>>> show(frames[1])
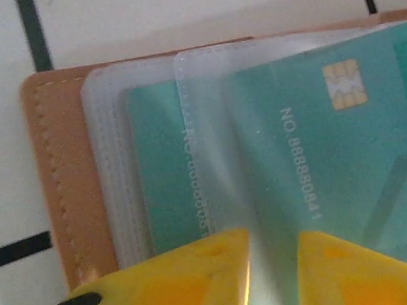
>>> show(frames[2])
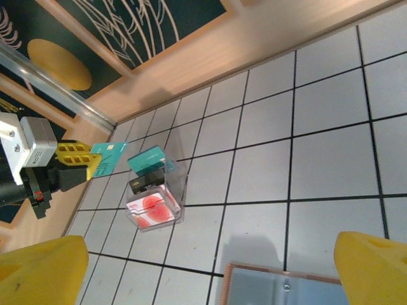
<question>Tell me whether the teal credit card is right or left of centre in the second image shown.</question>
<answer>left</answer>
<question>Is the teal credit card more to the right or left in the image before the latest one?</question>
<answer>right</answer>
